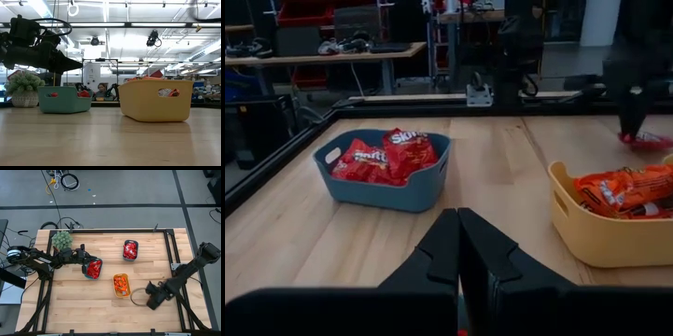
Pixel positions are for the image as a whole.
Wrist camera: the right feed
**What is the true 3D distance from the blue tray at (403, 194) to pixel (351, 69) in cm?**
259.6 centimeters

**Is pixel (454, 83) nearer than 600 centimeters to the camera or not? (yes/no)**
yes

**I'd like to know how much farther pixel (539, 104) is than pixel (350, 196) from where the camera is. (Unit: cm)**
28.4 centimeters

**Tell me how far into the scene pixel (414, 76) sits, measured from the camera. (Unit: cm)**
363.9 centimeters

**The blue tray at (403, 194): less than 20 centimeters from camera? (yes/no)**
no

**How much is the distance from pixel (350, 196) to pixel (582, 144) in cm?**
36.7 centimeters

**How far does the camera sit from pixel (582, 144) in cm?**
49.6 centimeters

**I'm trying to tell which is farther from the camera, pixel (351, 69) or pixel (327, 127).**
pixel (351, 69)

